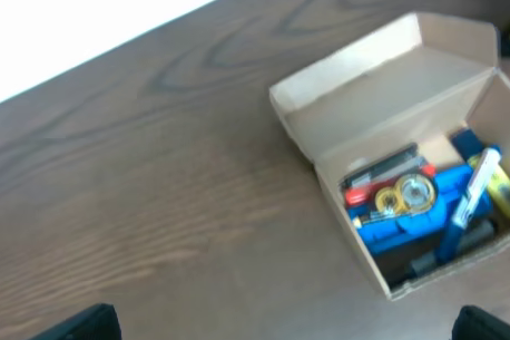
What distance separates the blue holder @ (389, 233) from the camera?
Around 15.1 inches.
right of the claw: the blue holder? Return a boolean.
true
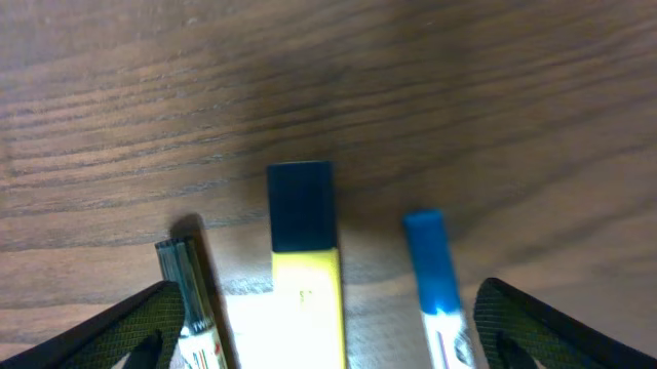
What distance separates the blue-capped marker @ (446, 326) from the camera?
Around 4.9 inches.
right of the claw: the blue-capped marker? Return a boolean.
true
